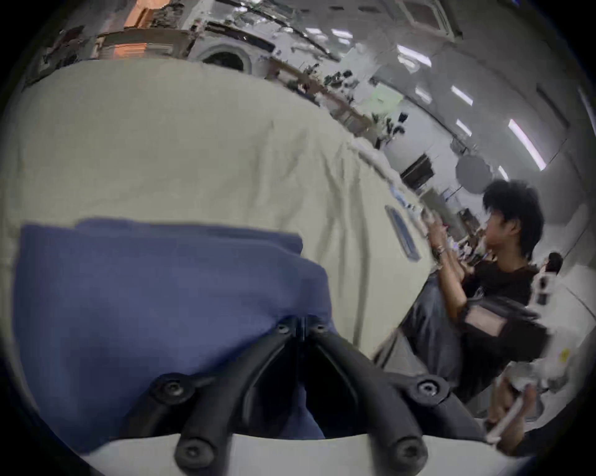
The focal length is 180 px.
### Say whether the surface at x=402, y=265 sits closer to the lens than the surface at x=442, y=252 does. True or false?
True.

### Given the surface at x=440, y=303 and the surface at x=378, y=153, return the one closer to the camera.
The surface at x=440, y=303.

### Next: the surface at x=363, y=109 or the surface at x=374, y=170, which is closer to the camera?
The surface at x=374, y=170.

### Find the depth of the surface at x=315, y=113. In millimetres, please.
632 millimetres.

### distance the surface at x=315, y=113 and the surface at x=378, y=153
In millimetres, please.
318 millimetres.

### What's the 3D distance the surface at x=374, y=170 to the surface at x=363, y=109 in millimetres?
5073 millimetres.

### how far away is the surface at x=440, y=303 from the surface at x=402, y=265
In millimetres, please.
307 millimetres.

